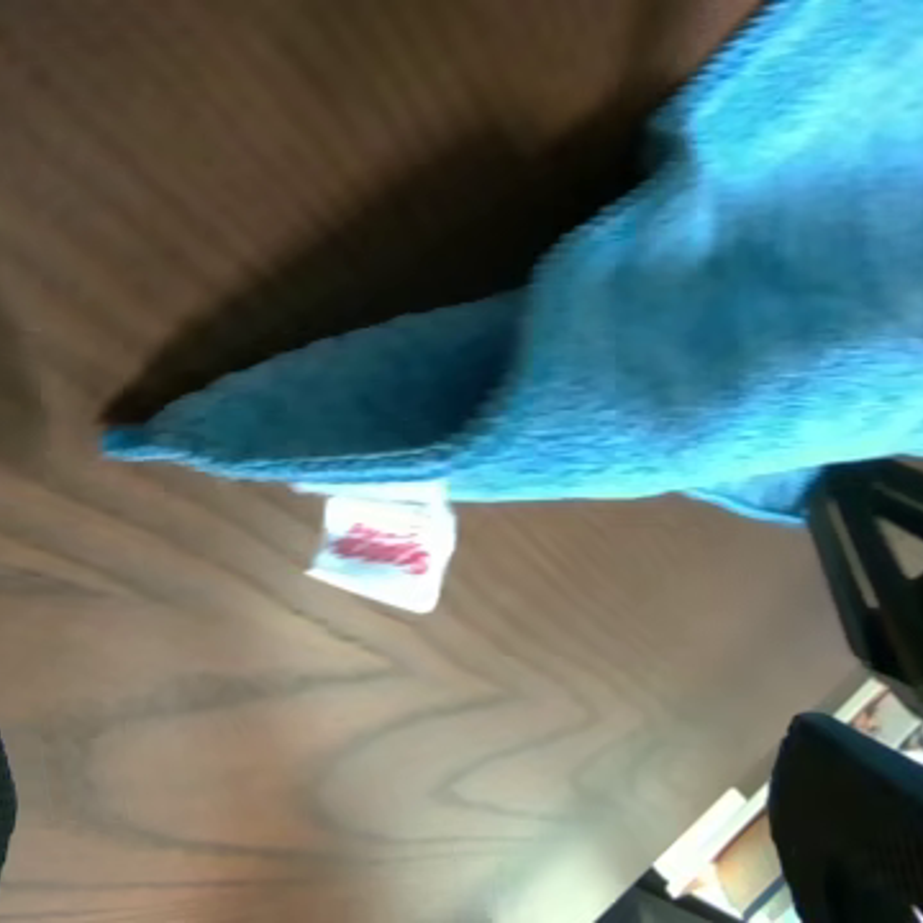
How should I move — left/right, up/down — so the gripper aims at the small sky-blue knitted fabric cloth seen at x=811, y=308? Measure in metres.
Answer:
0.088 metres to the right; 0.027 metres up
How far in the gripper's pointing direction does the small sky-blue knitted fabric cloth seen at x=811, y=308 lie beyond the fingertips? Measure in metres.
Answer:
0.091 metres
